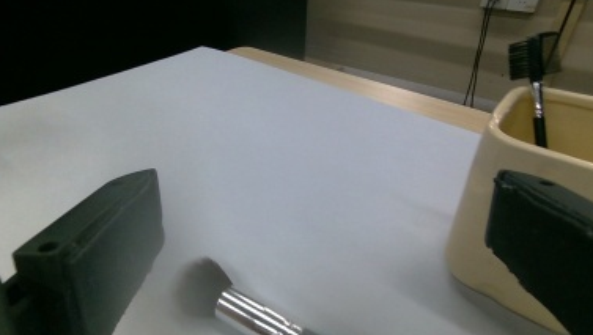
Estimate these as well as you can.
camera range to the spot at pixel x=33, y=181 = 318 mm
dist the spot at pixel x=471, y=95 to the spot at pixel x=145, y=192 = 1549 mm
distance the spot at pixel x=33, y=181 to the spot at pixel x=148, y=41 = 752 mm
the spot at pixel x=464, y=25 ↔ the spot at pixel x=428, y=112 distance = 1070 mm
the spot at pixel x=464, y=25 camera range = 1292 mm
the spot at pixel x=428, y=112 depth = 453 mm
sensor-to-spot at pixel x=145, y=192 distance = 80 mm
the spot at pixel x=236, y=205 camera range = 286 mm
